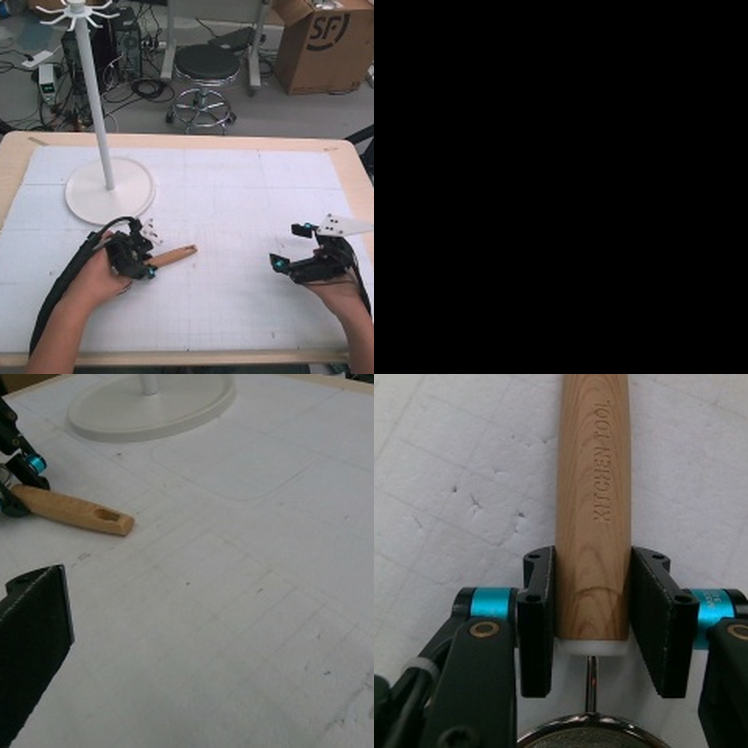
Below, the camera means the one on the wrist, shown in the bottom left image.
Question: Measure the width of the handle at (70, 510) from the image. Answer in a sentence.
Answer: The handle at (70, 510) is roughly 2.2 centimetres across.

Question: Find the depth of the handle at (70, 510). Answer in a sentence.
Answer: Looking through the camera, the handle at (70, 510) is about 26.5 centimetres away.

